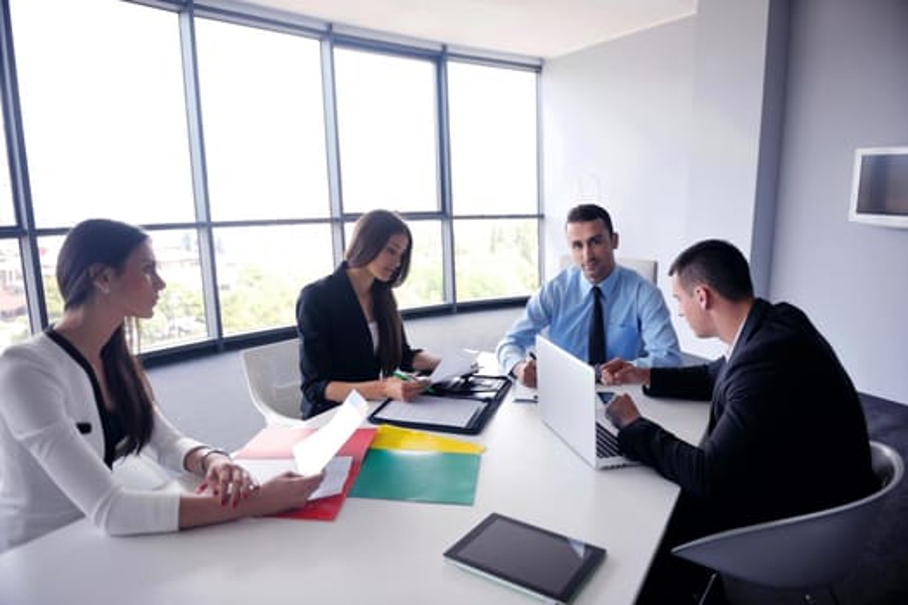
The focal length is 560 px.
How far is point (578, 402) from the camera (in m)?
1.35
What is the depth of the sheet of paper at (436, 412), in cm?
162.1
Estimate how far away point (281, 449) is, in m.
1.41
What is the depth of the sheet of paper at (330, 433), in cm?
124.2
